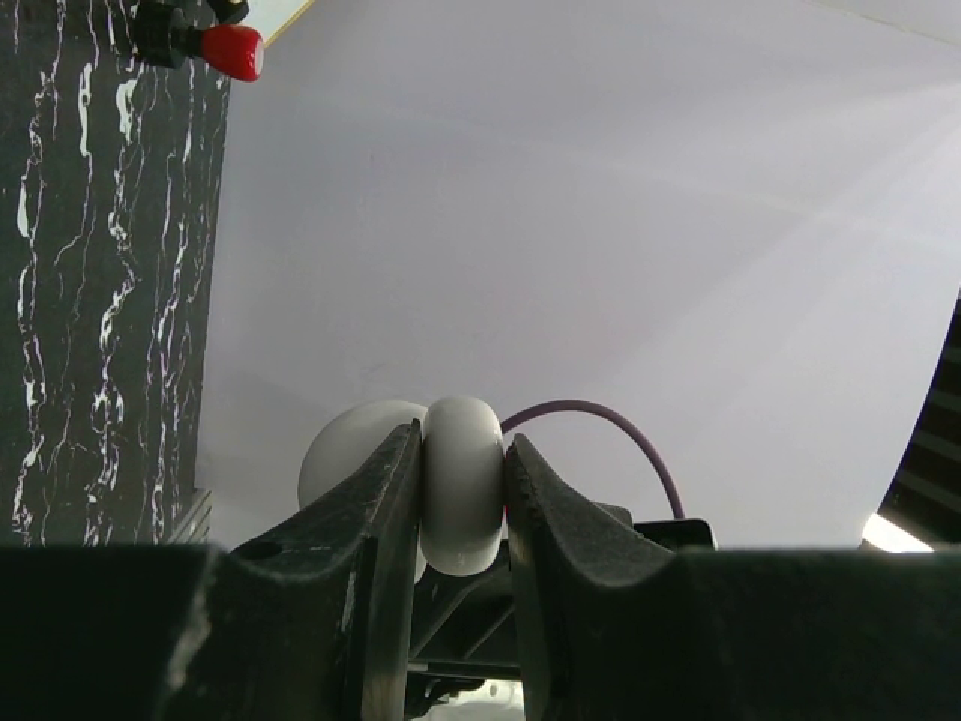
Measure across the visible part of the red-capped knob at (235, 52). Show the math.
True size ≈ 4.2 cm
Opposite edges: (201, 52), (263, 52)
Size in pixels = 263 − 201 = 62 px
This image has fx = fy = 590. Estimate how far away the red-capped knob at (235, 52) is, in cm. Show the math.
Distance from the camera = focal length × true size / size in pixels = 590 × 4.2 / 62 = 40.0 cm
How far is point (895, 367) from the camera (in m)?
0.795
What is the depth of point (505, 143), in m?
0.687
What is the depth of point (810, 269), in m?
0.754
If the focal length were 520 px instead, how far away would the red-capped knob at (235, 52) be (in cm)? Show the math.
Distance from the camera = focal length × true size / size in pixels = 520 × 4.2 / 62 = 35.2 cm
